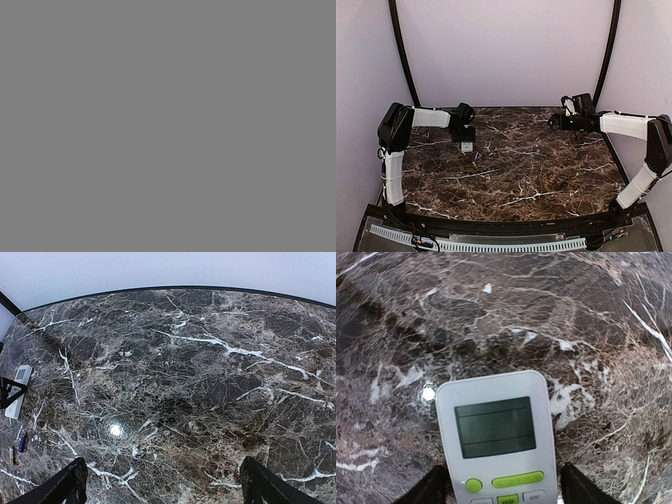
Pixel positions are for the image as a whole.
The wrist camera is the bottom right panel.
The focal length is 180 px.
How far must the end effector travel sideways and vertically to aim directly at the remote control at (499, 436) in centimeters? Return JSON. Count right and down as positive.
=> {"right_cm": 0, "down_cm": -3}
